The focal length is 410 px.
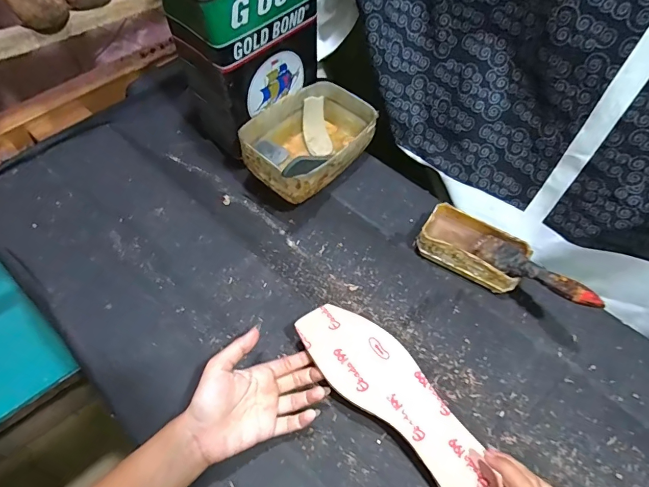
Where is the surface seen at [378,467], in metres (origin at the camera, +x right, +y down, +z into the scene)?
(0.052, 0.216, 0.394)

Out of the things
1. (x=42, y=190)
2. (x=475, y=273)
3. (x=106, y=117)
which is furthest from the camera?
(x=106, y=117)

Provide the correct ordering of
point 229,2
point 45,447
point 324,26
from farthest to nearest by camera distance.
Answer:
point 45,447 → point 324,26 → point 229,2

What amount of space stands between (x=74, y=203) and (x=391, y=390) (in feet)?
1.544

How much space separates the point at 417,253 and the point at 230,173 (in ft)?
1.020

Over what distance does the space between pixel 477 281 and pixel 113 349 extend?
424mm

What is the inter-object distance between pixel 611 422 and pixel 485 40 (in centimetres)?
49.1

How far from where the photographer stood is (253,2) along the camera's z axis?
44.0 cm

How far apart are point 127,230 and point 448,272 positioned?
41.7 cm

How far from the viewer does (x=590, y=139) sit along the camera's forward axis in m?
0.509

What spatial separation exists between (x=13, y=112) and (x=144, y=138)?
19.0 centimetres

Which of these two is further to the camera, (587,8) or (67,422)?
(67,422)

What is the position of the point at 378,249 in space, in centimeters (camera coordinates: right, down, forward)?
(7.2, 0.8, 54.3)

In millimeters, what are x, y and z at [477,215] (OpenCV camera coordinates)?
(245, -45, 652)

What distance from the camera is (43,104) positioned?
631 millimetres

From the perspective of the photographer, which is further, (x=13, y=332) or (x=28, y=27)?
(x=13, y=332)

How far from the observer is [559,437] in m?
0.440

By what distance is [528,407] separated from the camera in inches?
17.76

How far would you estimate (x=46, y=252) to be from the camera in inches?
19.73

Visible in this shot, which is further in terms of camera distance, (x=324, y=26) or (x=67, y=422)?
(x=67, y=422)

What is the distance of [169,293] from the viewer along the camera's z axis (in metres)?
0.489

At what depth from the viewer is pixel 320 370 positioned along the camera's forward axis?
1.325 ft

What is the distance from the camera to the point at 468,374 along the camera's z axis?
472mm
